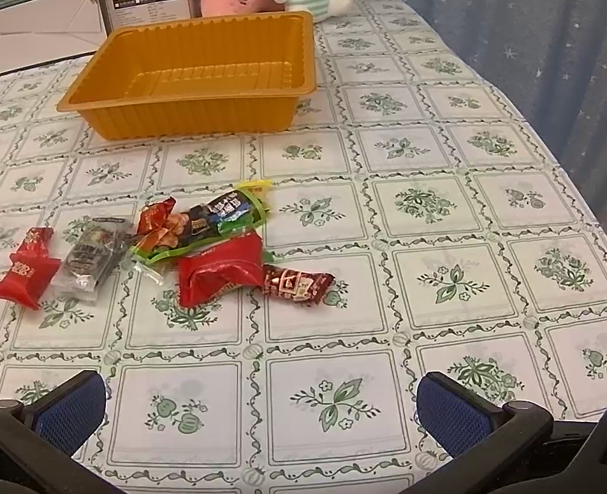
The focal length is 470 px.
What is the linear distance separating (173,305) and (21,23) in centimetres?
61.2

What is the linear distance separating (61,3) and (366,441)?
28.98 inches

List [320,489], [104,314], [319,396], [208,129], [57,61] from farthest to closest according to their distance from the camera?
[57,61], [208,129], [104,314], [319,396], [320,489]

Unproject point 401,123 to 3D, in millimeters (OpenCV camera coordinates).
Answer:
(107, -133, 498)

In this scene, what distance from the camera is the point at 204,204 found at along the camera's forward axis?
415 mm

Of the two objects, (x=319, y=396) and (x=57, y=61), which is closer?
(x=319, y=396)

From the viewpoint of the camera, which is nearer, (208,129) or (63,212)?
(63,212)

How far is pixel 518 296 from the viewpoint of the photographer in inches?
13.10

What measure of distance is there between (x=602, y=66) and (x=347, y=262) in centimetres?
97.3

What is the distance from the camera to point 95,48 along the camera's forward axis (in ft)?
2.216

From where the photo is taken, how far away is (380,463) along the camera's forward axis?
254mm

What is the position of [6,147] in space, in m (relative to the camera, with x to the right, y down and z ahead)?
(-0.370, -0.129, 0.506)

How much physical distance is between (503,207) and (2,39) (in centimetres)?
77.8

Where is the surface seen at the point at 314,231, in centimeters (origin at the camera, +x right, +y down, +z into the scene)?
(0.9, -1.3, 38.6)

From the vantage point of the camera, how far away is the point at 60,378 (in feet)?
0.968

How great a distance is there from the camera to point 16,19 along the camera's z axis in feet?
1.997

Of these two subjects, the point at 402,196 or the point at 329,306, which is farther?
the point at 402,196

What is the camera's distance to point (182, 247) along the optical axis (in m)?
0.357

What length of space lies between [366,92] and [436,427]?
0.483 metres

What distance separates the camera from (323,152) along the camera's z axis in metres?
0.463

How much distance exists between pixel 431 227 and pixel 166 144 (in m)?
0.284

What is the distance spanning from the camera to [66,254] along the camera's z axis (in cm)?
37.8

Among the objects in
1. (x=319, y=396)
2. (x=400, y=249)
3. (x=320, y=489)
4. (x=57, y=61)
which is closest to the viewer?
(x=320, y=489)
